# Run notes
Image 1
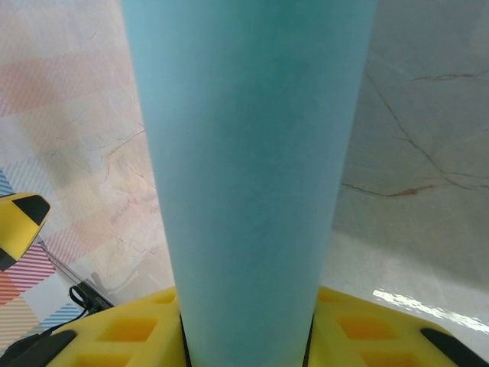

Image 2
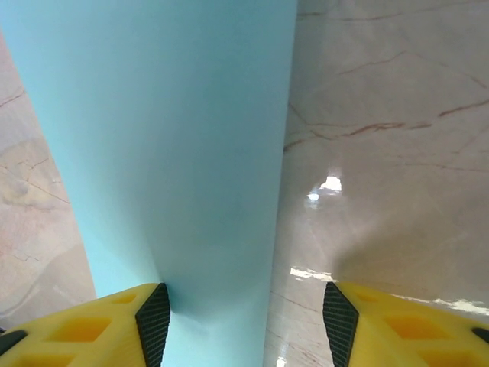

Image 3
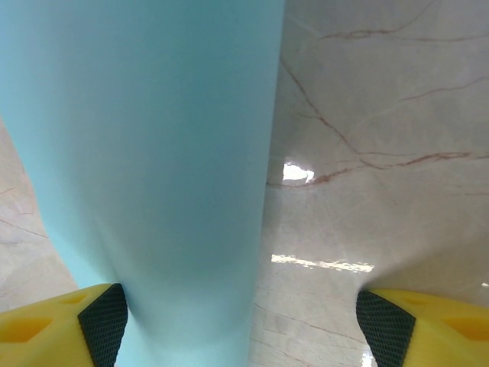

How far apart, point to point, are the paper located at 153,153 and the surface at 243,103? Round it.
Around 0.03 m, point to point.

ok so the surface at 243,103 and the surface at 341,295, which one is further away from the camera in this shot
The surface at 341,295.

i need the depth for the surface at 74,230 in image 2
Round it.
Depth: 0.16 m.

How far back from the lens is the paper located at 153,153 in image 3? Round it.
Maybe 0.08 m.

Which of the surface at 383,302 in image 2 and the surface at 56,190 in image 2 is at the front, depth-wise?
The closer one is the surface at 383,302 in image 2.

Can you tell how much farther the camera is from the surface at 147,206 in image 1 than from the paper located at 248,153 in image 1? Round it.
The surface at 147,206 in image 1 is 0.16 m farther back.

